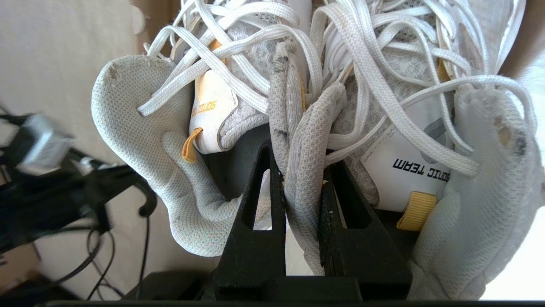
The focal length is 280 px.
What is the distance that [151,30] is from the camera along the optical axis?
0.41 m

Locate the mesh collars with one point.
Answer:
[300,187]

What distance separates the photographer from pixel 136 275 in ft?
2.71
